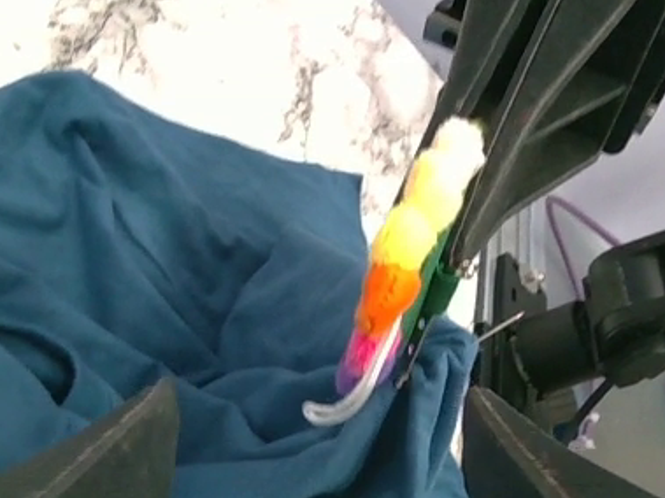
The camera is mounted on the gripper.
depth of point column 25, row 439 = 7.8 inches.
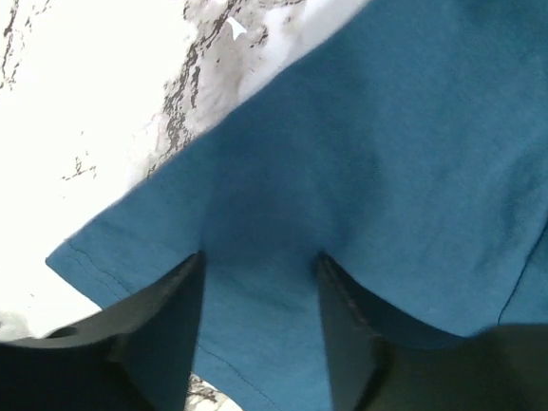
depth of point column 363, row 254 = 5.3 inches.
